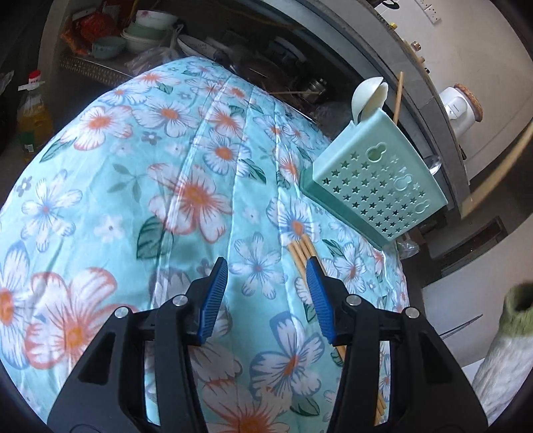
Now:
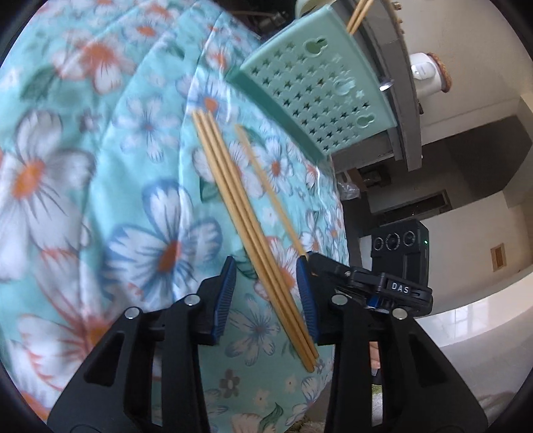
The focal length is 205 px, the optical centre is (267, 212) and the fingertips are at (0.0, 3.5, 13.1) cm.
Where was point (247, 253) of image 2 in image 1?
[339, 350]
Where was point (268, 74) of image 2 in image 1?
[337, 184]
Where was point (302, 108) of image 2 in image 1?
[369, 207]
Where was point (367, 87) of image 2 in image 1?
[421, 179]
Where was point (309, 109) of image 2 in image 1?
[374, 207]
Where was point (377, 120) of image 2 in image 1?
[432, 204]
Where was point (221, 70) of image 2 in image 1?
[296, 181]
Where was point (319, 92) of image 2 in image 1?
[382, 191]
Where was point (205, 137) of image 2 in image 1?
[301, 265]
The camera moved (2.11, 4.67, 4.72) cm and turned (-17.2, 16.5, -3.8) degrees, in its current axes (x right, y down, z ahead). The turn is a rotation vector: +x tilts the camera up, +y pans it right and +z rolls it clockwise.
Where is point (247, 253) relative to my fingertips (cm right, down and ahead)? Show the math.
Match in image 1: (339, 350)
Lens distortion: too large to triangulate
Estimated depth ≈ 13.8 cm
Right of the camera = (x − centre x) × depth ÷ focal length = (247 − 267) × 13.8 ÷ 205 = -1.3 cm
Down from the camera = (y − centre y) × depth ÷ focal length = (253 − 212) × 13.8 ÷ 205 = 2.8 cm
Offset = (right, down, depth) − fingertips = (-1.3, 2.8, 13.8) − (0.0, 3.5, 13.1) = (-1.3, -0.7, 0.7) cm
Would closing now pinch that exact spot? maybe
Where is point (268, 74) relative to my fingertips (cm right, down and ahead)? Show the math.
Match in image 1: (337, 184)
Lens distortion: too large to triangulate
Estimated depth ≈ 19.0 cm
Right of the camera ≈ 0.1 cm
Down from the camera ≈ -15.2 cm
Offset = (right, down, depth) − fingertips = (0.1, -15.2, 19.0) − (0.0, 3.5, 13.1) = (0.1, -18.7, 5.9) cm
Would closing now pinch that exact spot? no
